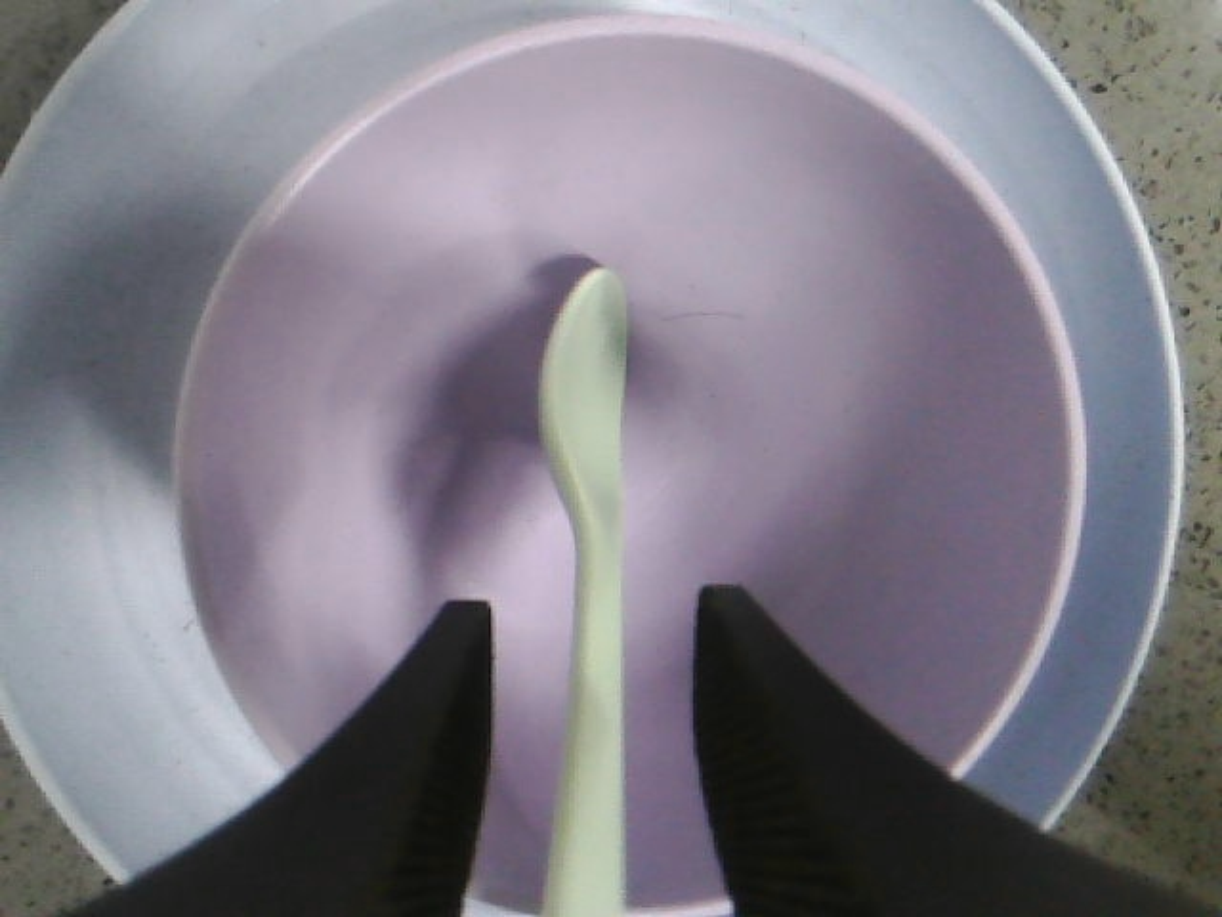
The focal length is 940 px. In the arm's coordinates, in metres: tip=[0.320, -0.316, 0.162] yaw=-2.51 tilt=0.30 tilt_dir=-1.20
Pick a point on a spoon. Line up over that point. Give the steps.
Spoon: at (587, 344)
Spot straight below the gripper: (580, 609)
Offset right in the image ≈ 0.004 m
Offset up in the image ≈ 0.038 m
Image right, in the arm's axes = (cos(yaw), sin(yaw)) = (cos(-2.51), sin(-2.51)) = (-0.807, -0.590)
Image up, in the arm's axes = (-sin(yaw), cos(yaw)) = (0.590, -0.807)
Move = offset right × image right + offset up × image up = 0.004 × (-0.807, -0.590) + 0.038 × (0.590, -0.807) = (0.019, -0.033) m
New position = tip + move = (0.320, -0.316) + (0.019, -0.033) = (0.339, -0.349) m
Distance to move = √(0.019² + (-0.033)²) = 0.038 m
Lined up already (within 0.02 m)? 0.038 ≥ 0.02, so no
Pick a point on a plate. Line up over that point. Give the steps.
Plate: at (121, 715)
Spot straight below the gripper: (580, 609)
Offset right in the image ≈ -0.082 m
Offset up in the image ≈ -0.033 m
Image right, in the arm's axes = (cos(yaw), sin(yaw)) = (cos(-2.51), sin(-2.51)) = (-0.807, -0.590)
Image up, in the arm's axes = (-sin(yaw), cos(yaw)) = (0.590, -0.807)
Move = offset right × image right + offset up × image up = -0.082 × (-0.807, -0.590) + (-0.033) × (0.590, -0.807) = (0.047, 0.075) m
New position = tip + move = (0.320, -0.316) + (0.047, 0.075) = (0.367, -0.241) m
Distance to move = √(0.047² + 0.075²) = 0.089 m
Lined up already (within 0.02 m)? 0.089 ≥ 0.02, so no
